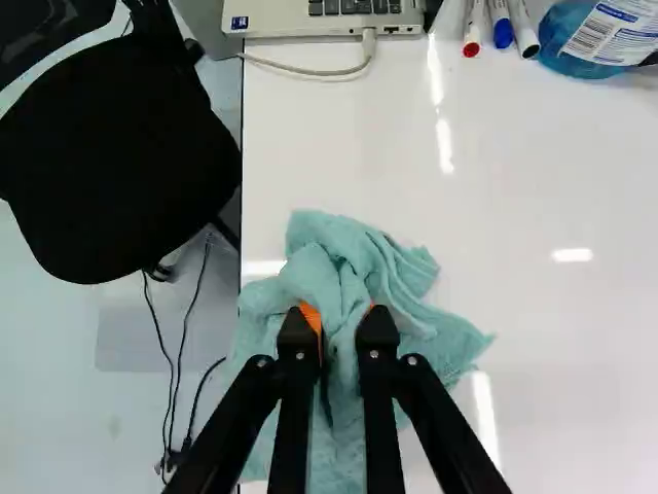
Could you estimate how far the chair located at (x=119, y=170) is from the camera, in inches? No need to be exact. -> 19 in
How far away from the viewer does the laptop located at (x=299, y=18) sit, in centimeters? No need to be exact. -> 26 cm
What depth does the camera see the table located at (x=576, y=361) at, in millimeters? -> 200 mm
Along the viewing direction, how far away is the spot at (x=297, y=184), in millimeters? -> 231 mm
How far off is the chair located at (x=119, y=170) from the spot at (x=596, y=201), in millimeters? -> 722 mm
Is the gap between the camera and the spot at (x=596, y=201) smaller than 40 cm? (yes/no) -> yes
